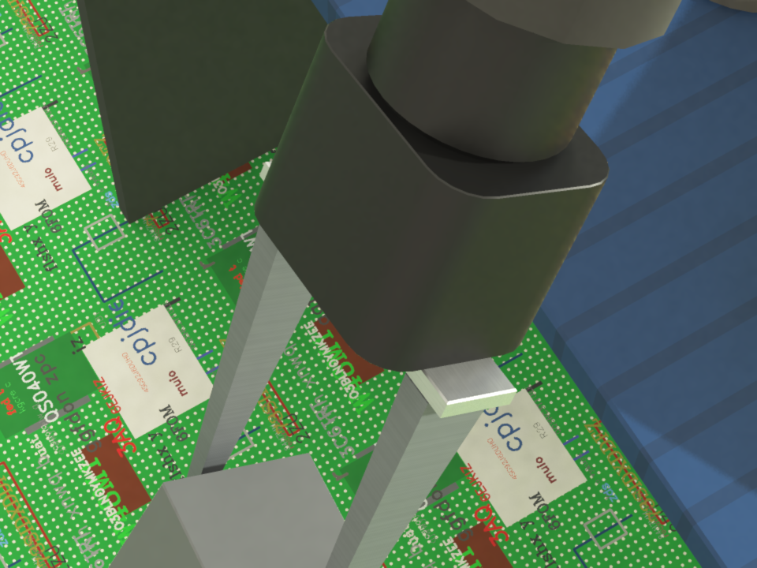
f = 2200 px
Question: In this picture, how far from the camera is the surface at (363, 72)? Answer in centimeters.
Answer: Around 55.4 cm

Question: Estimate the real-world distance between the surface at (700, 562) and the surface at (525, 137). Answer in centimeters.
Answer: Around 57.7 cm

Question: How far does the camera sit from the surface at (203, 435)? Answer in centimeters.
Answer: Around 67.2 cm

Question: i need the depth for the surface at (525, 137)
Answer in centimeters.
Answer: Around 53.7 cm

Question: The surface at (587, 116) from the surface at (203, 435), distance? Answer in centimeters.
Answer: Around 51.9 cm

